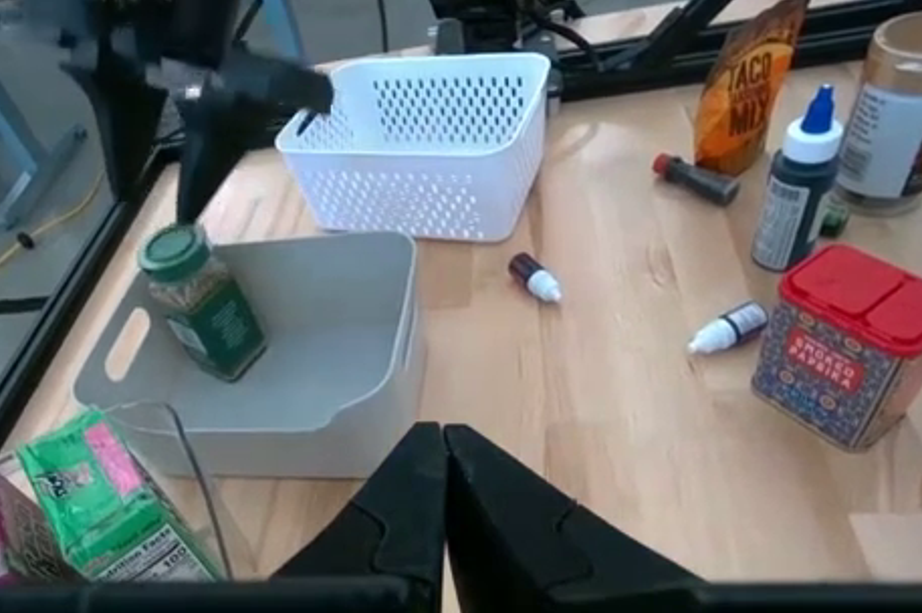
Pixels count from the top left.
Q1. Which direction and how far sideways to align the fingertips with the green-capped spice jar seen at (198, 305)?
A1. It's 0.129 m left.

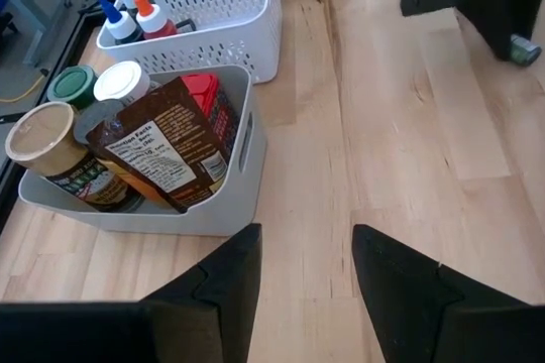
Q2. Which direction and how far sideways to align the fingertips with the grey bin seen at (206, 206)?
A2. It's 0.062 m left.

